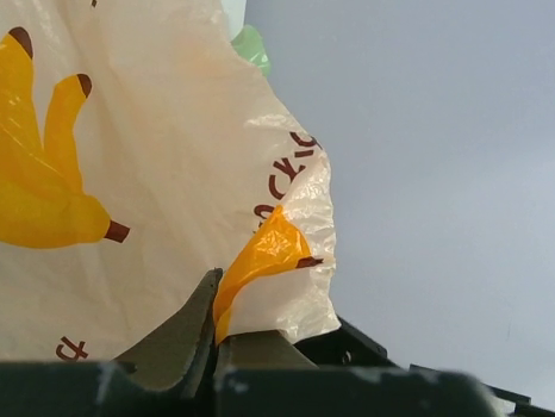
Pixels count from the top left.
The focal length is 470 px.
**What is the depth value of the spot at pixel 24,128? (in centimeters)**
19.5 centimeters

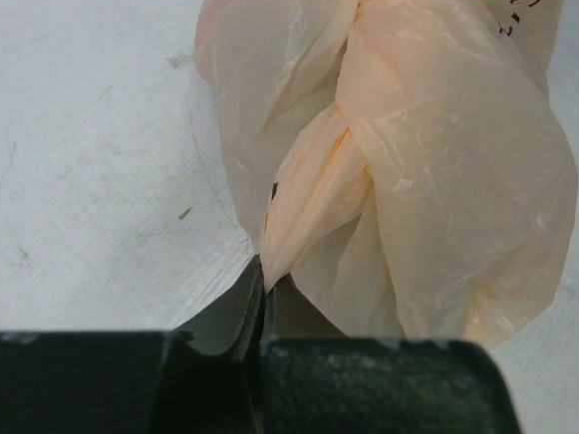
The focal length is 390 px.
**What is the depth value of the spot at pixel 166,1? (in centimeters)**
33.2 centimeters

